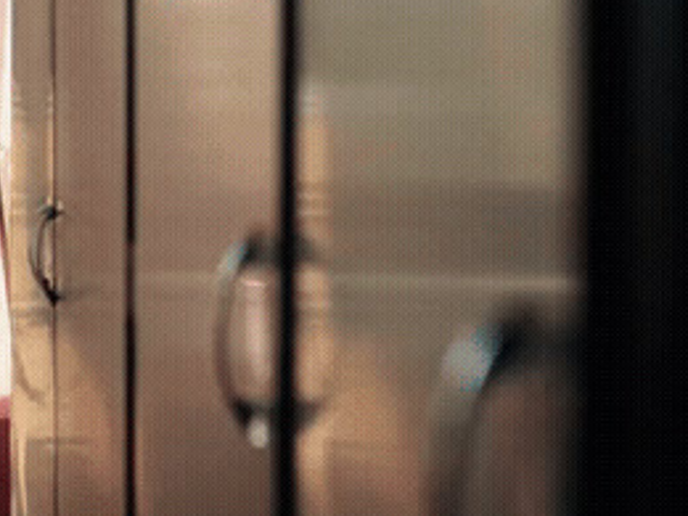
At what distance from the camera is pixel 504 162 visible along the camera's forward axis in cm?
55

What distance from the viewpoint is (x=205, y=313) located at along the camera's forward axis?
3.19ft

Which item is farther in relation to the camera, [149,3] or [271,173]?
[149,3]

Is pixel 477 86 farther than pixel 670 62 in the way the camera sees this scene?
Yes

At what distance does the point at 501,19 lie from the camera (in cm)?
55

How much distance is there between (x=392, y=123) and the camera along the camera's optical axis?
0.67 m

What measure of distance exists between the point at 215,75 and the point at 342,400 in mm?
265

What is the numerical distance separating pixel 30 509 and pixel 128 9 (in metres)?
0.97

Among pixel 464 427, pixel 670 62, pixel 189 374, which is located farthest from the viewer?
pixel 189 374

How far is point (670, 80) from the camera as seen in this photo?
1.57 feet

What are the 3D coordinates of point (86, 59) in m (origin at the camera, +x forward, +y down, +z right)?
(1.50, -0.18, -0.24)

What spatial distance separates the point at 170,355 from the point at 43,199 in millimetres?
907

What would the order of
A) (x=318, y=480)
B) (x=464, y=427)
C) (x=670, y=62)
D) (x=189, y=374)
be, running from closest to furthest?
(x=670, y=62), (x=464, y=427), (x=318, y=480), (x=189, y=374)

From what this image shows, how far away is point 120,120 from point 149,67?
0.42ft

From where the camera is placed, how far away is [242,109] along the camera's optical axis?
34.6 inches

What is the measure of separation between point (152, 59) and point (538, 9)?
2.16 ft

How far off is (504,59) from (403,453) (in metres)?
0.19

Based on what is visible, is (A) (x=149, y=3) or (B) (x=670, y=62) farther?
(A) (x=149, y=3)

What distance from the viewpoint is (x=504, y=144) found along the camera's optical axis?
551 mm

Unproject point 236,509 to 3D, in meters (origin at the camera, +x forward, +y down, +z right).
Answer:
(0.90, 0.14, -0.06)

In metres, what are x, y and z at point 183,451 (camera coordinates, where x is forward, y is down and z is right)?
(1.05, 0.12, -0.10)

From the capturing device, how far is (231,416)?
91 centimetres

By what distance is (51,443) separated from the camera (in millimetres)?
1865
